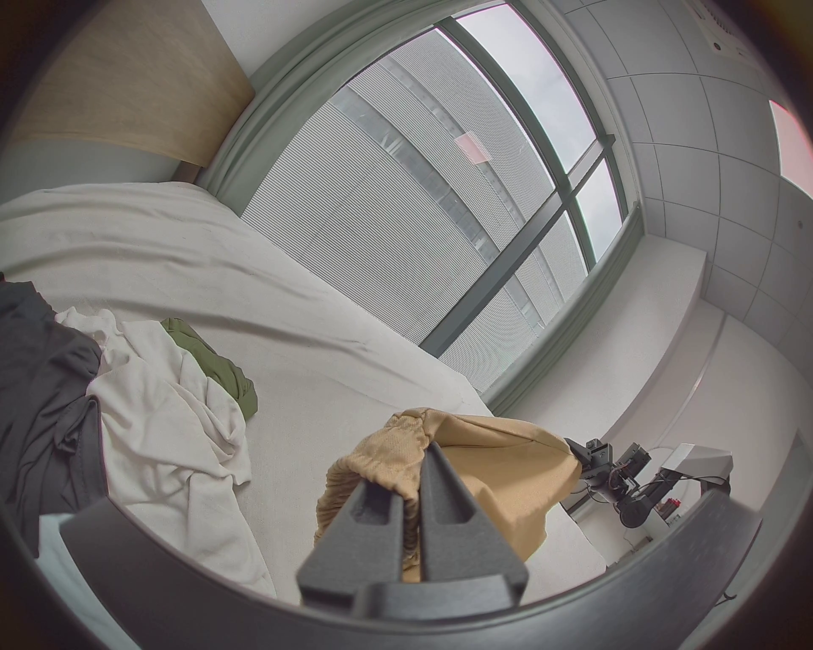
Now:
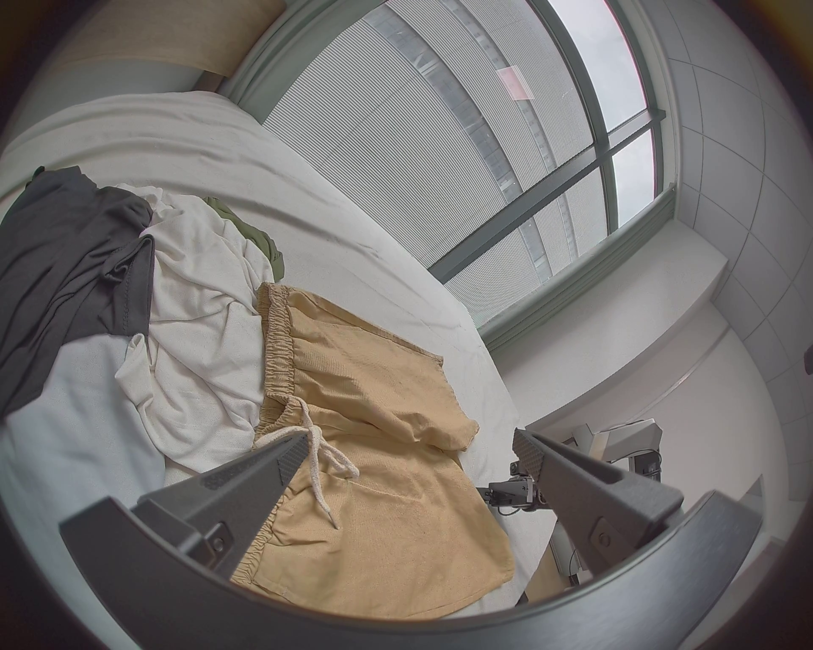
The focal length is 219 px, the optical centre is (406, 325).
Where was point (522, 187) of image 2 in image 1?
[497, 245]
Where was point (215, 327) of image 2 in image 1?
[179, 509]
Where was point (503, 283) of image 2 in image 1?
[498, 344]
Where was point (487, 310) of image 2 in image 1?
[487, 373]
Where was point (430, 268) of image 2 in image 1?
[422, 343]
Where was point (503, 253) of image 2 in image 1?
[492, 314]
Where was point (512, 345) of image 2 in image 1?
[520, 404]
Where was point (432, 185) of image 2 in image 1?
[412, 262]
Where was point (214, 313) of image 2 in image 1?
[175, 492]
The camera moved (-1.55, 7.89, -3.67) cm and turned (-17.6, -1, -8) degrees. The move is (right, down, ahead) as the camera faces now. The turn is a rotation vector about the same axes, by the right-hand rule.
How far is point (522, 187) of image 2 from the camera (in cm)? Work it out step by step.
Same point in image 1: (497, 245)
Lens distortion: too large to triangulate
Depth ≈ 120.5 cm
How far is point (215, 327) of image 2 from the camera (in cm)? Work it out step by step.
Same point in image 1: (179, 509)
Lens distortion: too large to triangulate
Depth ≈ 15.1 cm
